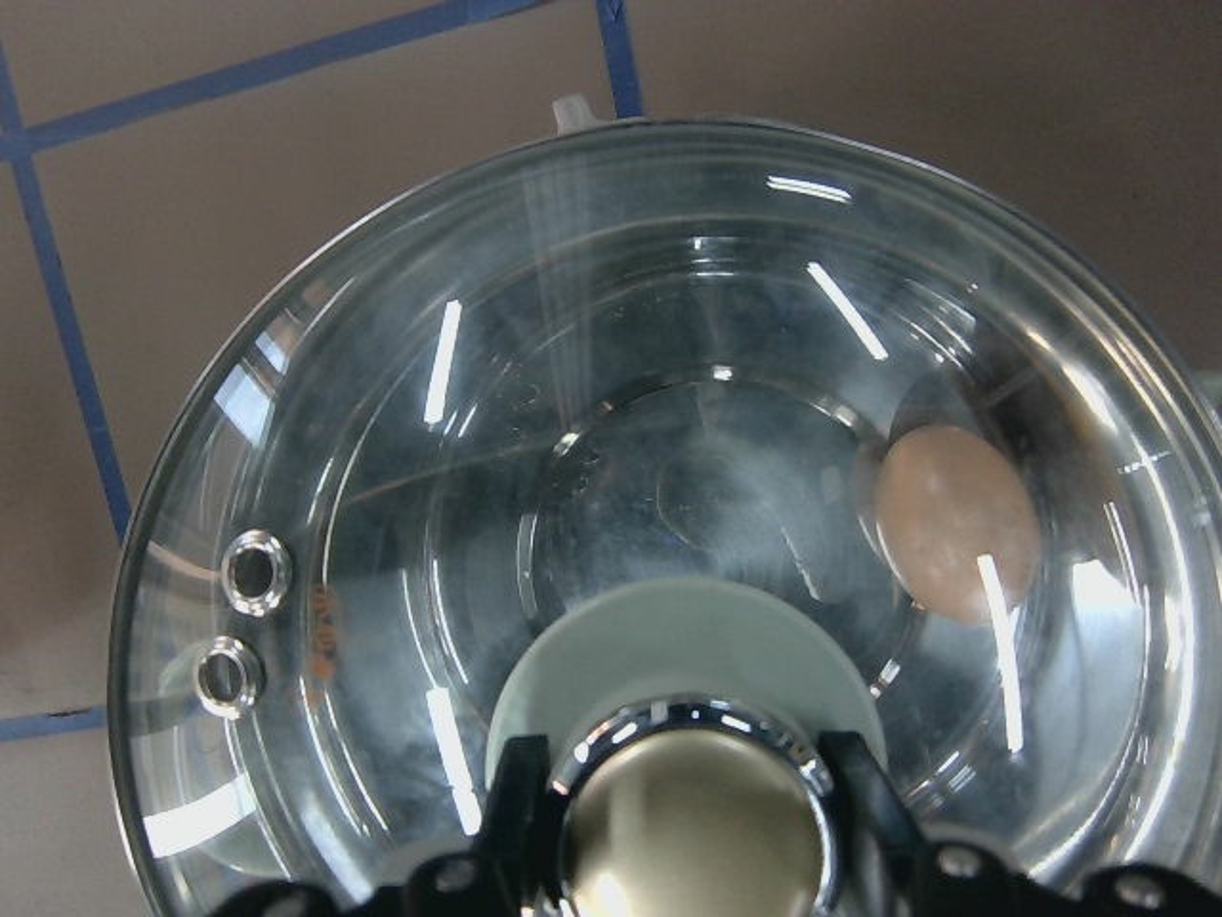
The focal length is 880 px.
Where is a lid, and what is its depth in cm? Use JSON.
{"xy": [766, 358], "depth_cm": 24.3}
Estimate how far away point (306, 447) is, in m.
0.211
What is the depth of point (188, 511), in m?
0.199
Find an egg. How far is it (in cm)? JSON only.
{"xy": [957, 524], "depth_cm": 23.3}
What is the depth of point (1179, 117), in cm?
28.7
